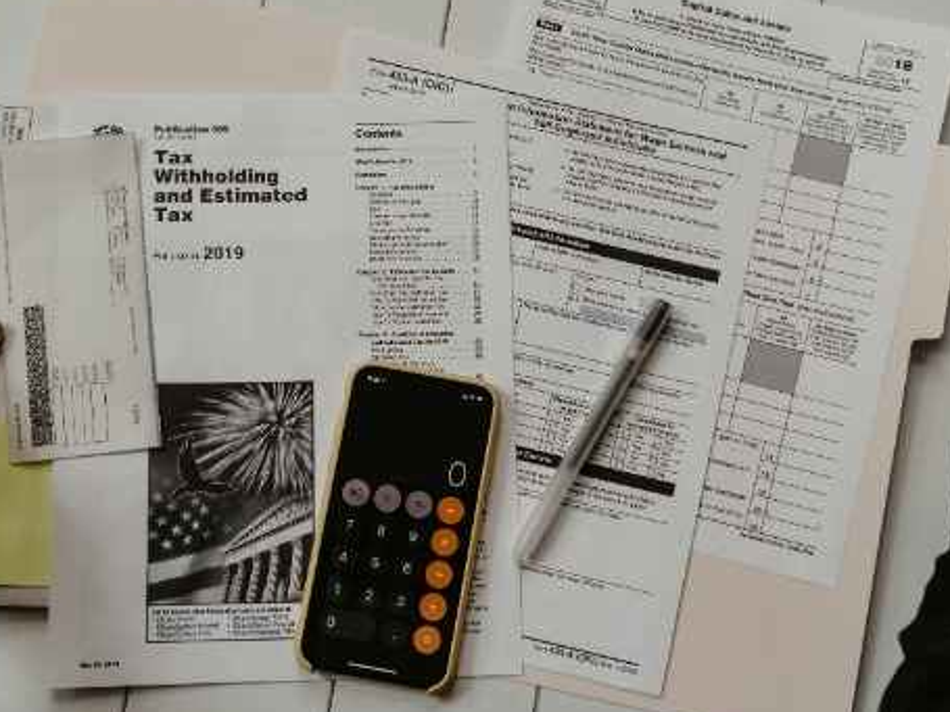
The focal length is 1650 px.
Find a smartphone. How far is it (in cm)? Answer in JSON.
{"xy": [397, 529], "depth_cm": 76.1}
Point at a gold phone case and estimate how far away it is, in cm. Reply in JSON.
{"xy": [468, 543], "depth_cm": 76.0}
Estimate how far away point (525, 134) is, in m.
0.790
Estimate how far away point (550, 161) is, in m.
0.789
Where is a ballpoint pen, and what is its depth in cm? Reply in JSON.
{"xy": [594, 426], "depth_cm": 76.7}
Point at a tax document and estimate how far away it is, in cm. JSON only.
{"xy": [575, 328], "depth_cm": 78.2}
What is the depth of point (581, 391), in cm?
77.8
